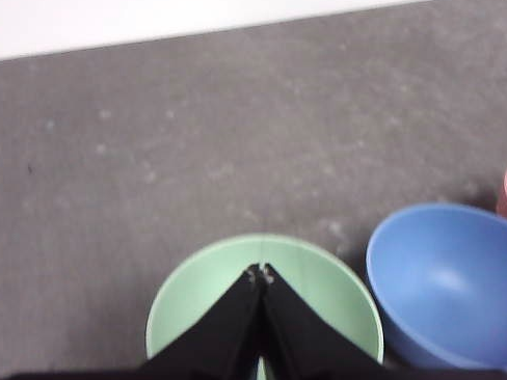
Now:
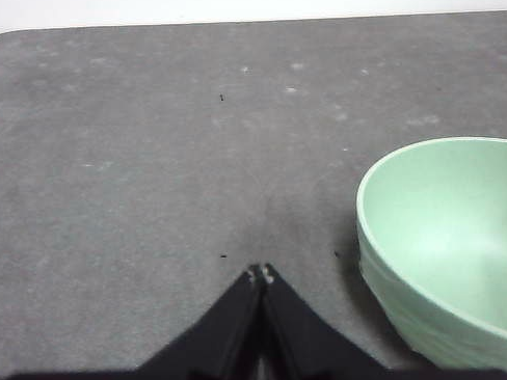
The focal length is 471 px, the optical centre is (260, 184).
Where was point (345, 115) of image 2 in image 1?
[154, 175]
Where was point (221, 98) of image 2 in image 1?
[29, 170]
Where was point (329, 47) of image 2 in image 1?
[136, 84]
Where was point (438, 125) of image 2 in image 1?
[234, 174]
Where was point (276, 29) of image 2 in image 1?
[80, 62]
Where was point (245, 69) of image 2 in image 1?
[51, 124]
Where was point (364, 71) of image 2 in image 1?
[169, 114]
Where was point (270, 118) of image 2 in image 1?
[83, 191]
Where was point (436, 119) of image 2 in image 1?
[232, 168]
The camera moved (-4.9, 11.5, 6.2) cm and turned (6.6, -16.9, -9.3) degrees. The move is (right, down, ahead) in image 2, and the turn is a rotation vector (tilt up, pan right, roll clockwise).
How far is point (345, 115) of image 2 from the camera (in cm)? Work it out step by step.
In image 1: (154, 175)
Lens distortion: small
Corrected for the turn = (154, 175) rotated by (-6.6, 16.9, 9.3) degrees = (293, 224)
Disparity in y = 224 - 115 = 109 px
Pixels from centre = 224 - 184 = 40 px
Depth = (focal length * move down - pixels from centre * move ahead) / disparity = (471 * 11.5 - 40 * 6.2) / 109 = (5416.5 - 248) / 109 = 5168.5 / 109 = 47.4 cm
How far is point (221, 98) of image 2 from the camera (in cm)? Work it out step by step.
In image 1: (29, 170)
Lens distortion: small
Corrected for the turn = (29, 170) rotated by (-6.6, 16.9, 9.3) degrees = (184, 200)
Disparity in y = 200 - 98 = 102 px
Pixels from centre = 200 - 184 = 16 px
Depth = (focal length * move down - pixels from centre * move ahead) / disparity = (471 * 11.5 - 16 * 6.2) / 102 = (5416.5 - 99.2) / 102 = 5317.3 / 102 = 52.1 cm
